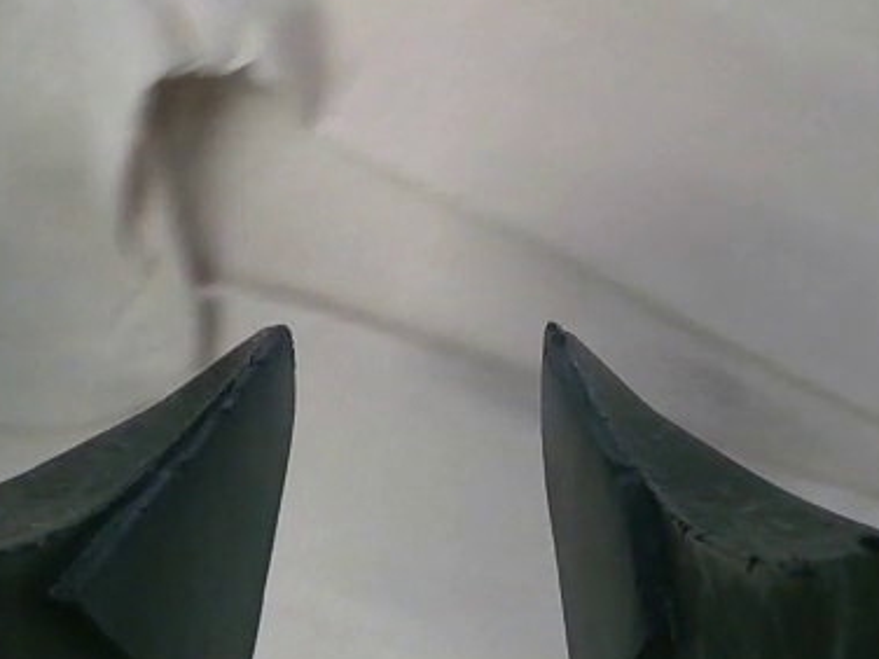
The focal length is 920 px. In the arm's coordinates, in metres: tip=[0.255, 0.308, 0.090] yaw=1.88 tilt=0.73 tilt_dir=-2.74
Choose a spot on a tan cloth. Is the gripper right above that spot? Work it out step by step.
Tan cloth: pixel (601, 73)
Going straight down, the gripper lands at: (455, 267)
Gap right in the image ≈ 0.035 m
Gap up in the image ≈ 0.047 m
Image right, in the arm's axes = (cos(yaw), sin(yaw)) = (cos(1.88), sin(1.88)) = (-0.304, 0.953)
Image up, in the arm's axes = (-sin(yaw), cos(yaw)) = (-0.953, -0.304)
Move = gap right × image right + gap up × image up = 0.035 × (-0.304, 0.953) + 0.047 × (-0.953, -0.304) = (-0.055, 0.019) m
New position = tip + move = (0.255, 0.308) + (-0.055, 0.019) = (0.200, 0.327) m
Length of the move = √((-0.055)² + 0.019²) = 0.058 m
Lined up (within 0.02 m)? 0.058 ≥ 0.02, so no
